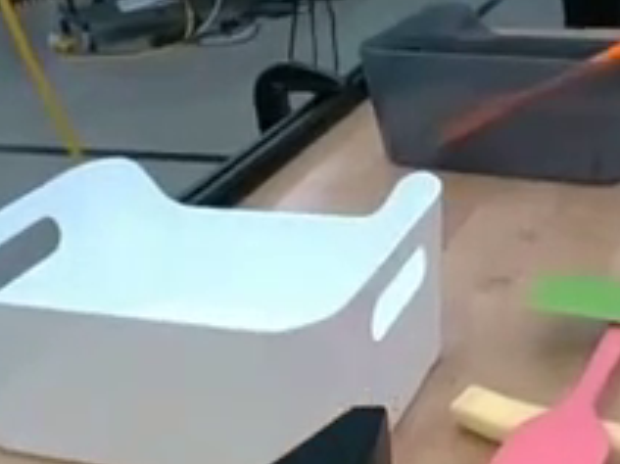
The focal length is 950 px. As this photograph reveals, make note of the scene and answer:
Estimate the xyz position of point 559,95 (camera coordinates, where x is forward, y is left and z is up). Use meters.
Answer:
(0.543, -0.146, 0.080)

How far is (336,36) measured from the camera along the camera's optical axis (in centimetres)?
344.1

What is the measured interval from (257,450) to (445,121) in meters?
0.314

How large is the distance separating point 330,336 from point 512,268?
0.185 metres

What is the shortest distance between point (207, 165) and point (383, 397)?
2.517 meters

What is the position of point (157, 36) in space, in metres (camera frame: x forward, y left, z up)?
(4.117, 0.603, 0.802)

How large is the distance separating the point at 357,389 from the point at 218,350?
6.1 centimetres

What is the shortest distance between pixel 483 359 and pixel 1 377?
7.55 inches

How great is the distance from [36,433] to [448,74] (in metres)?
0.323

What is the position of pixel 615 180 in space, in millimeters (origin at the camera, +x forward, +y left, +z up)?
(548, -183, 31)

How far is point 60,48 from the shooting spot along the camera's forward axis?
4159 mm

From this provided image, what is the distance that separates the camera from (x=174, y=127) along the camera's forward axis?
3180 mm

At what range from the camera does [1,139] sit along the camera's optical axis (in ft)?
10.749

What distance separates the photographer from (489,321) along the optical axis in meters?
0.441

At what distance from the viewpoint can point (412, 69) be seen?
0.597m

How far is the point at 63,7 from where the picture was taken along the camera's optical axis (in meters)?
4.320

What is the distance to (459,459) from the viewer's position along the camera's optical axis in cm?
35.4

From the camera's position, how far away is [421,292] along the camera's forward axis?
1.267ft

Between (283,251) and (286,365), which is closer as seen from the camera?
(286,365)
